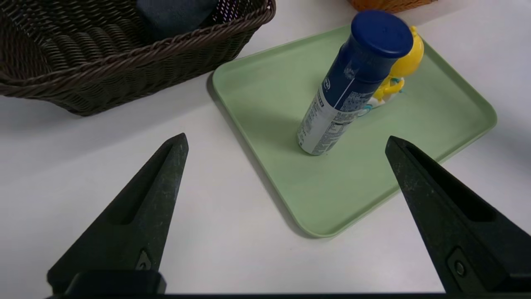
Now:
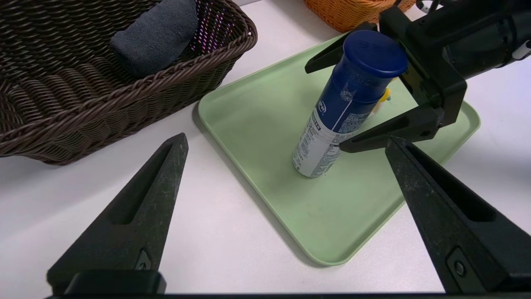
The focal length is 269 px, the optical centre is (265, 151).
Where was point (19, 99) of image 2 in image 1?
[51, 52]
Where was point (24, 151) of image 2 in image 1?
[51, 95]
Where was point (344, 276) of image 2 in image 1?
[334, 248]
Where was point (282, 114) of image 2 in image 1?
[294, 91]
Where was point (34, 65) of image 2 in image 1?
[66, 21]
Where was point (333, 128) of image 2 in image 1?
[335, 106]
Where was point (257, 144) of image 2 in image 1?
[265, 117]
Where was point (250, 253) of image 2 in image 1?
[245, 216]
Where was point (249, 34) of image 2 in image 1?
[267, 8]
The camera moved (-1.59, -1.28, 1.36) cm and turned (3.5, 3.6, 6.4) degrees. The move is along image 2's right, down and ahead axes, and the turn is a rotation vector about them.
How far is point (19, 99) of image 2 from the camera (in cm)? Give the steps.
Match in image 1: (51, 52)
Lens distortion: small
Corrected for the turn = (51, 52) rotated by (-3.5, -3.6, -6.4) degrees = (17, 91)
Parallax in y = 91 - 99 = -8 px, too small to triangulate
Depth by eye ≈ 31.4 cm
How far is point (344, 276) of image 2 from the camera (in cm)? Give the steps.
Match in image 1: (334, 248)
Lens distortion: small
Corrected for the turn = (334, 248) rotated by (-3.5, -3.6, -6.4) degrees = (329, 258)
Parallax in y = 258 - 276 = -18 px
Pixels from centre = 258 - 151 = 107 px
Depth = (focal length · move down - pixels from centre · move ahead) / parallax = (269 · (-1.28) - 107 · 1.36) / (-18) = (-344.32 - 145.52) / (-18) = -489.84 / (-18) = 27.2 cm
